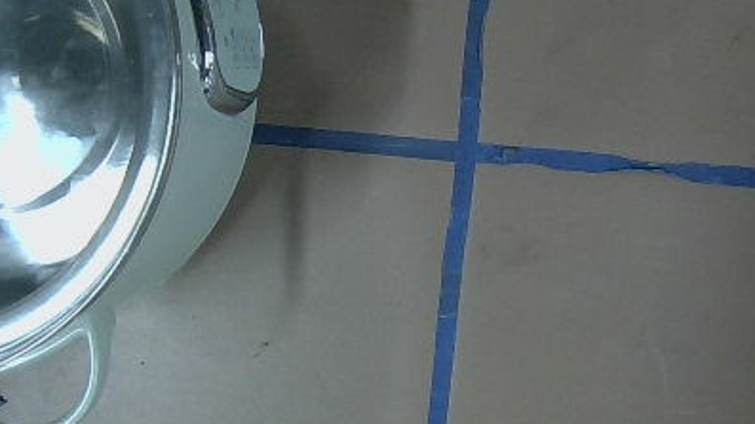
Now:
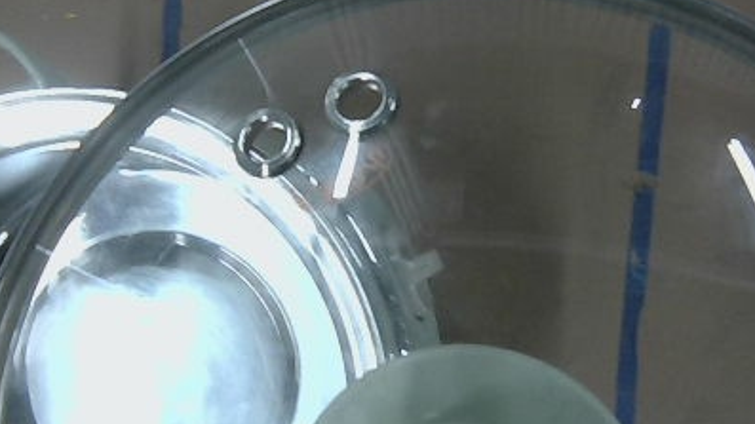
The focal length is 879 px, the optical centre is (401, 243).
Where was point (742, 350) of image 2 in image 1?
[583, 53]
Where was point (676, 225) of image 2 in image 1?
out of view
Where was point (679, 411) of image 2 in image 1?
[521, 116]
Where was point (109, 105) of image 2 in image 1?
out of view
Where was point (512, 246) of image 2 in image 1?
out of view
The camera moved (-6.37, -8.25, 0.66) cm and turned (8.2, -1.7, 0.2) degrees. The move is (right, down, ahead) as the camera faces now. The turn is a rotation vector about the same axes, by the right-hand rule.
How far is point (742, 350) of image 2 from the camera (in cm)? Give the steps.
Match in image 1: (583, 53)
Lens distortion: small
Without the rotation = (583, 53) rotated by (-8.2, 1.7, -0.2) degrees = (606, 180)
Disparity in y = 180 − 350 = -170 px
Pixels from centre = 180 − 243 = -63 px
Depth = (focal length × move down − pixels from centre × move ahead) / disparity = (879 × (-8.25) − (-63) × 0.66) / (-170) = (-7251.75 − (-41.58)) / (-170) = -7210.17 / (-170) = 42.4 cm
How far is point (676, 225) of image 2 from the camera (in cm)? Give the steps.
Match in image 1: out of view, so can't triangulate
Depth ≈ 41.7 cm
